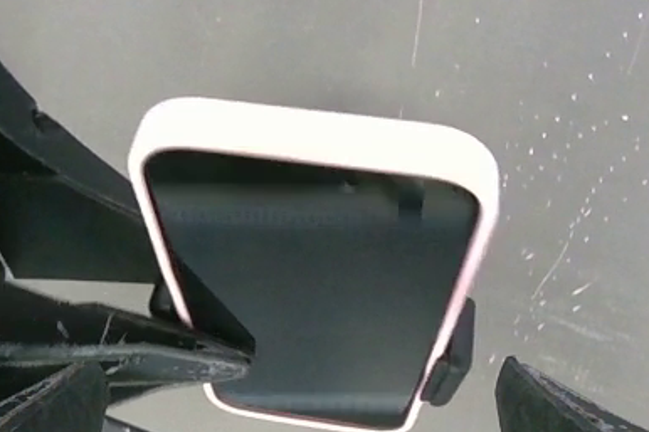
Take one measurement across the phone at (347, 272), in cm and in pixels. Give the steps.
Real span ≈ 8.2 cm
Edge pixels: (154, 249), (471, 288)
Span in the image = √((471 - 154)² + (288 - 249)²) = 319 px
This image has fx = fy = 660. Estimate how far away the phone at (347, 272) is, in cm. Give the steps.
Distance = focal length × real span / span in the image = 660 × 8.2 / 319 = 17.0 cm
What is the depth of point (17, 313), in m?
0.148
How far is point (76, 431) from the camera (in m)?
0.131
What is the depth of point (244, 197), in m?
0.150
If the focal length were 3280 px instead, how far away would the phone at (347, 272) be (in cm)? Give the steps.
Distance = focal length × real span / span in the image = 3280 × 8.2 / 319 = 84.3 cm
